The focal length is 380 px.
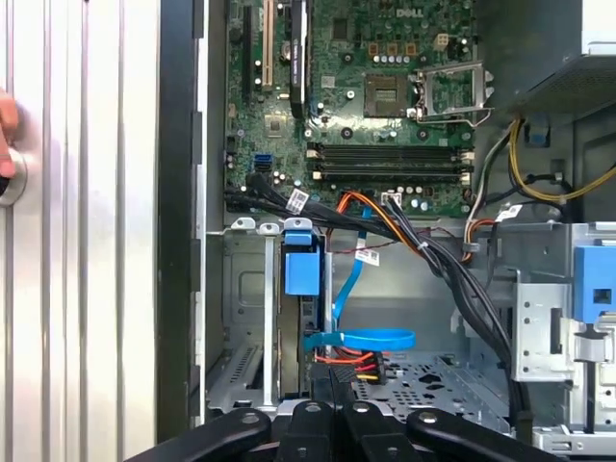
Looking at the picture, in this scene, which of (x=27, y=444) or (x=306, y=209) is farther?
(x=27, y=444)

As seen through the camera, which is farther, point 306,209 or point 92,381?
point 92,381

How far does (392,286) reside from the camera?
15.66 inches

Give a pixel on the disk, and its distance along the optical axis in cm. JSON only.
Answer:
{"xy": [310, 326], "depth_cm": 24.0}

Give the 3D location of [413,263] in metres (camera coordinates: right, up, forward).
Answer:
(0.111, -0.028, 0.398)

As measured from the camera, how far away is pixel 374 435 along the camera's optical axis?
103 mm

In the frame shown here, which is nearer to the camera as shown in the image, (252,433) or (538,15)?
(252,433)

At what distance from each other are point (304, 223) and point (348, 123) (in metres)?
0.182

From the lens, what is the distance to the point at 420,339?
1.299 ft

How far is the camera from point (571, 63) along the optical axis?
9.76 inches

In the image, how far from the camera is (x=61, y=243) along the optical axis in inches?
15.71

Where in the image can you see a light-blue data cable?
(371, 340)

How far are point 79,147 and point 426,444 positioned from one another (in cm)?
42.9

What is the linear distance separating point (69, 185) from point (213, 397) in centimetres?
28.7

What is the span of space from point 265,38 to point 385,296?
0.286 meters

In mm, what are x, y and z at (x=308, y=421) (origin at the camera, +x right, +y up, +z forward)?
(1, -54, 111)

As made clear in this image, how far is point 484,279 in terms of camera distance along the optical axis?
0.326 metres

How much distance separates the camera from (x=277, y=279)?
0.246m

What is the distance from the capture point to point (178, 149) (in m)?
0.222
